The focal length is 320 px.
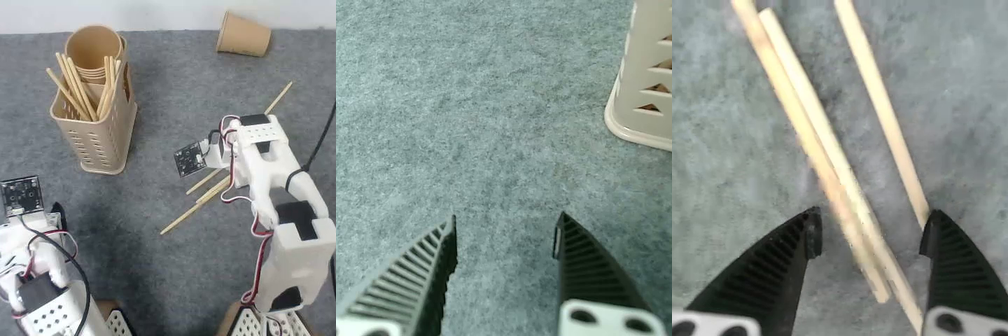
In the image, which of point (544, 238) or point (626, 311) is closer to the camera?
point (626, 311)

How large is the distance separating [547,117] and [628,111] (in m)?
0.042

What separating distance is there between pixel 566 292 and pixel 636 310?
17 millimetres

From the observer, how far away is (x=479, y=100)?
186 mm

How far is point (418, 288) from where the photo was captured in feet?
0.281

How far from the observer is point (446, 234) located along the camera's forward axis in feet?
0.362

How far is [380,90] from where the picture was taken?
19.6cm

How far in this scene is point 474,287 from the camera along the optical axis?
151mm

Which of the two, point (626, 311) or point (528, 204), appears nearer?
point (626, 311)

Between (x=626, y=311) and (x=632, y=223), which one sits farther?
(x=632, y=223)

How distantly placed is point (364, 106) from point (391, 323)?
0.510ft

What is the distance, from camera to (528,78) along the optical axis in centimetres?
18.8

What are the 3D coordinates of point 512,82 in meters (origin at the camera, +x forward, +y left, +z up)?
(0.188, -0.005, 0.051)

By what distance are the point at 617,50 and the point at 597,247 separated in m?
0.129

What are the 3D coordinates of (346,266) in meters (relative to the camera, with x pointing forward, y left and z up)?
(0.163, 0.082, -0.052)

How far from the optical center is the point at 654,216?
154 millimetres

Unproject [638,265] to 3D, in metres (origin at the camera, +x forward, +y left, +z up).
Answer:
(0.148, -0.060, -0.044)

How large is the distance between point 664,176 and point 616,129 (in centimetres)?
3.2

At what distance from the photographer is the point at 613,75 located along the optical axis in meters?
0.183

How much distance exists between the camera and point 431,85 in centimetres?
19.3

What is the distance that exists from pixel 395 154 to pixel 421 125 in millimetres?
23
